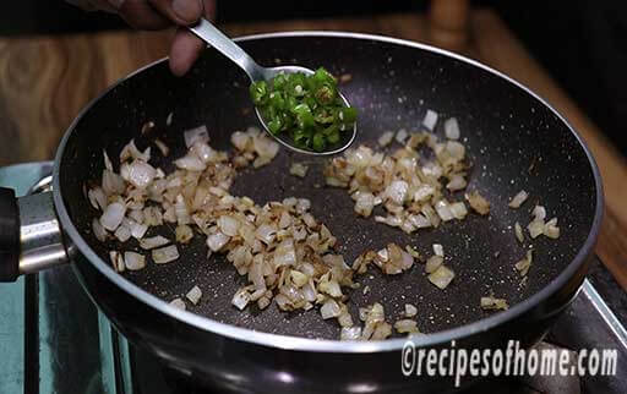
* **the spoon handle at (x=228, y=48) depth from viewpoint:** 63.2 centimetres.
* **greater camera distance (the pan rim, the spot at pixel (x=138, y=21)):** The spot at pixel (x=138, y=21).
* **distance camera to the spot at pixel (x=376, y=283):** 61.6 centimetres.
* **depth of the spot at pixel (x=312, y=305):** 59.9 centimetres.
